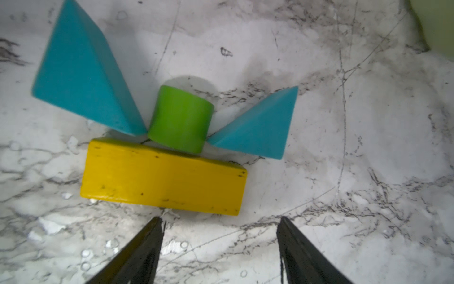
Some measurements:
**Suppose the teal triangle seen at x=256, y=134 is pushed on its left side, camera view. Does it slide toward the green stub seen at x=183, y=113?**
no

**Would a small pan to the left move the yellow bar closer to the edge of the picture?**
no

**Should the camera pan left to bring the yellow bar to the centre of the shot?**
yes

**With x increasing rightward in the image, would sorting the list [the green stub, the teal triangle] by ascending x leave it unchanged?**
yes

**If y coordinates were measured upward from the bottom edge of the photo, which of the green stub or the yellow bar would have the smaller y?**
the yellow bar

